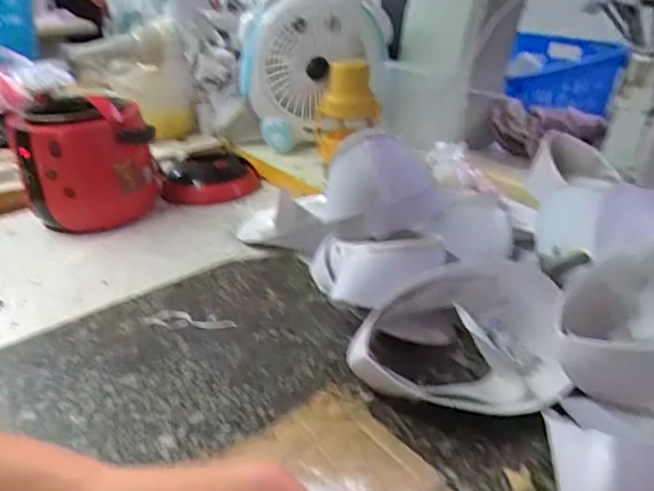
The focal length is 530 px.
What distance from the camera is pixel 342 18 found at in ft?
2.748

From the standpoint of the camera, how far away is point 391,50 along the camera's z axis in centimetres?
100.8

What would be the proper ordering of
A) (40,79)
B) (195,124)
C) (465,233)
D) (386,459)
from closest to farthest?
1. (386,459)
2. (465,233)
3. (195,124)
4. (40,79)

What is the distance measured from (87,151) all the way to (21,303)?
0.218 meters

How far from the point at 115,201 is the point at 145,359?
33.8 centimetres

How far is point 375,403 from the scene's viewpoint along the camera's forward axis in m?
0.432

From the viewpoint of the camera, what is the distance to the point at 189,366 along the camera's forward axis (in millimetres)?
474

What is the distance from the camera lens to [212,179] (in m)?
0.830

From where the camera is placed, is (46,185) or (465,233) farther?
(46,185)

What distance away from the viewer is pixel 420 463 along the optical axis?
0.372m

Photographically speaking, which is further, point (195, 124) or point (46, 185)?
point (195, 124)

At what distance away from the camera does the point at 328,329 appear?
1.707ft

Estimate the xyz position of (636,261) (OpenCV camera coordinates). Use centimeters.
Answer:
(20.9, 1.1, 37.1)

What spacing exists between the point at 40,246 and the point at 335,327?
1.486ft

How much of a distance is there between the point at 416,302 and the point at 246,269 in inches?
9.79

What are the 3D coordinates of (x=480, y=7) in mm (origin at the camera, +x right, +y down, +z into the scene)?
(243, -377, 871)

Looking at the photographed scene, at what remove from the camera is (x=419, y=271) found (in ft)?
1.417

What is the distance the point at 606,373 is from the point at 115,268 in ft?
1.768

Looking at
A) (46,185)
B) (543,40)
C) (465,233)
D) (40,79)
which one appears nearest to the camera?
(465,233)

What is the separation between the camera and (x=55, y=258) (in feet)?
2.240

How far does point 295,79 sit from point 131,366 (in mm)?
601

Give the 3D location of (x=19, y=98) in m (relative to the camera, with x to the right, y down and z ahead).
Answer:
(-0.615, -0.294, 1.043)

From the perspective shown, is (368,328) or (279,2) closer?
(368,328)
